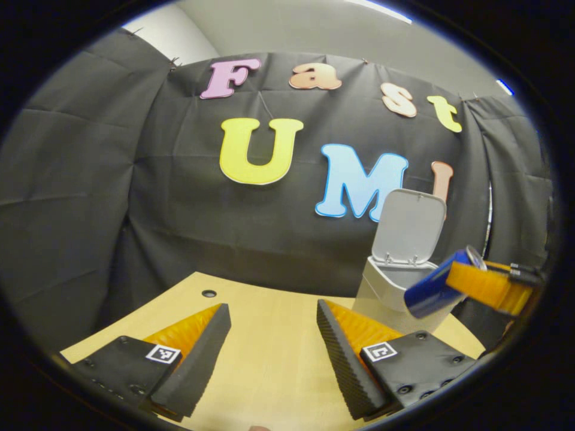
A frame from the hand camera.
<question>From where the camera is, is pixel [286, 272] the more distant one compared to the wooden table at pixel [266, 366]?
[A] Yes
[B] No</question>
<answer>A</answer>
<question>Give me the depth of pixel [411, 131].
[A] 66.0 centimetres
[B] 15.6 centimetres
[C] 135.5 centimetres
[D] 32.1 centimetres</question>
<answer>A</answer>
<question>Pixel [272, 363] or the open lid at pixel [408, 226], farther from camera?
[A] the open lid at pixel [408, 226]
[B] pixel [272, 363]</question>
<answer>A</answer>
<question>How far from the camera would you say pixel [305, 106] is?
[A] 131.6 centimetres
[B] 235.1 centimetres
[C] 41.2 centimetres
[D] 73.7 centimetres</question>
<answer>D</answer>
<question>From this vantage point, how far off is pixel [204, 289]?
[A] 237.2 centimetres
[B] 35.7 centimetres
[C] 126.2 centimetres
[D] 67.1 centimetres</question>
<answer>D</answer>
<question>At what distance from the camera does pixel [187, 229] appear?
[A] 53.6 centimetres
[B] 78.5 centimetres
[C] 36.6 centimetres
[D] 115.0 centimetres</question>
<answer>B</answer>
